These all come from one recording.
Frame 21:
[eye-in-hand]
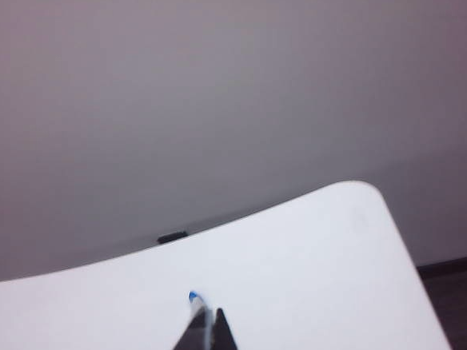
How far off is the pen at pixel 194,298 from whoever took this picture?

44.2cm

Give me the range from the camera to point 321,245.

43.2cm

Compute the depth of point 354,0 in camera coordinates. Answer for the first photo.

62.1cm

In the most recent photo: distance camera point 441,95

71.9cm

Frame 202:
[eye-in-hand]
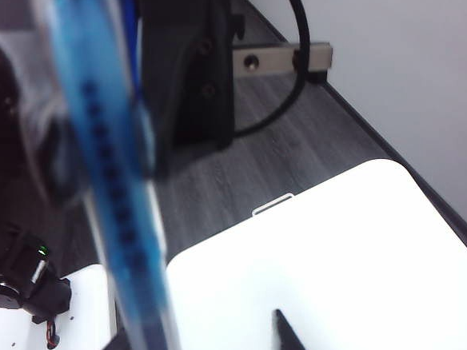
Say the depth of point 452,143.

104.3cm

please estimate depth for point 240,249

62.7cm

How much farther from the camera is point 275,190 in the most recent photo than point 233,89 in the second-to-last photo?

81.3cm

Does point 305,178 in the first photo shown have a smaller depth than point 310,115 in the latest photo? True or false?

true

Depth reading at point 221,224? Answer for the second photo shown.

150.7cm

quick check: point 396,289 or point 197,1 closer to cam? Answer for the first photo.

point 396,289

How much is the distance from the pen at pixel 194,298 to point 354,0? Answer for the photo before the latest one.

54.6cm

